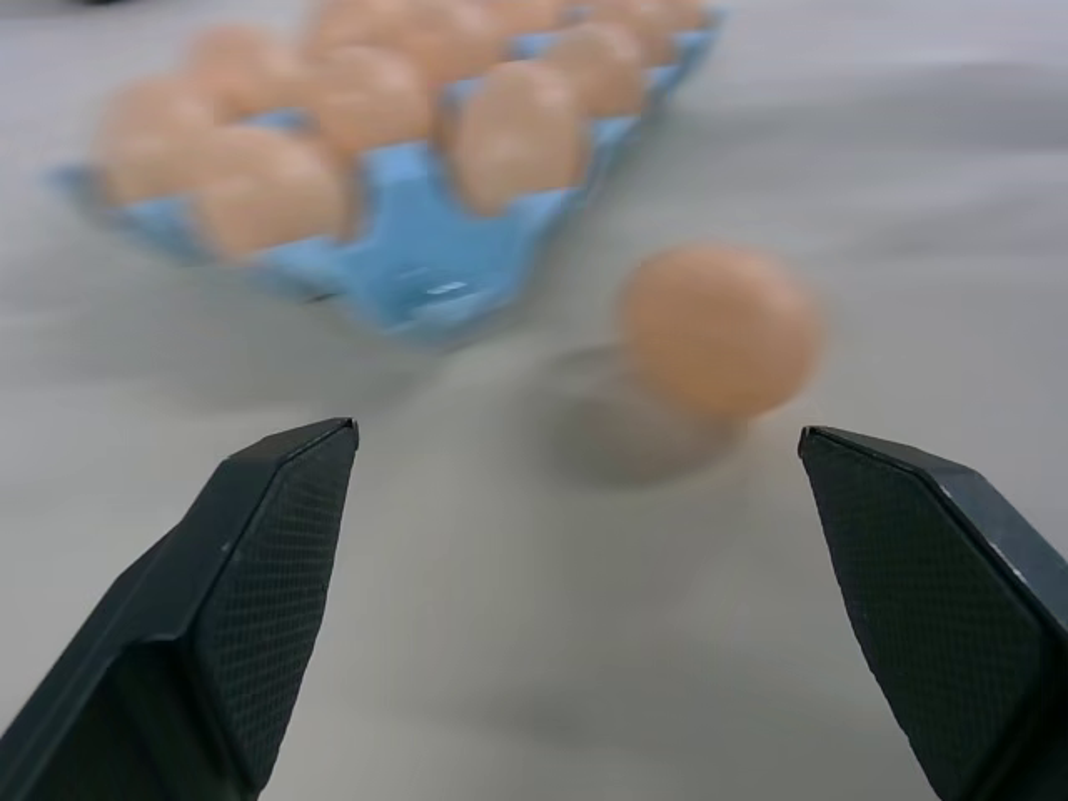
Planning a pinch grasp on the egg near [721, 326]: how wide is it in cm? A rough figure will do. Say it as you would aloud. five centimetres
